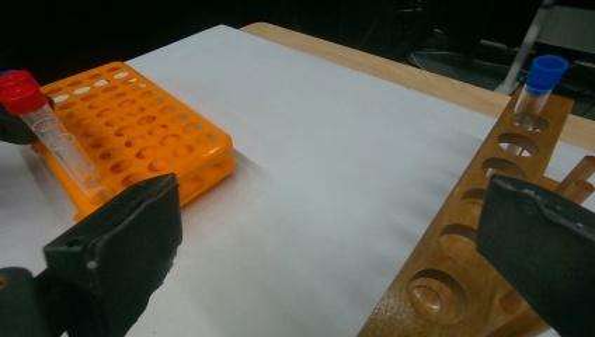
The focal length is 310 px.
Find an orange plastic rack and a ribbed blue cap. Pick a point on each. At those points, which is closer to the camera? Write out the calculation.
Orange plastic rack: pixel (145, 138), depth ≈ 26.8 cm
Ribbed blue cap: pixel (550, 66), depth ≈ 17.3 cm
Compare the depths: 17.3 < 26.8
Closer to the camera: ribbed blue cap
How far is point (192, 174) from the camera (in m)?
0.247
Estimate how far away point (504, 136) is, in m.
0.193
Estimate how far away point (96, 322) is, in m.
0.056
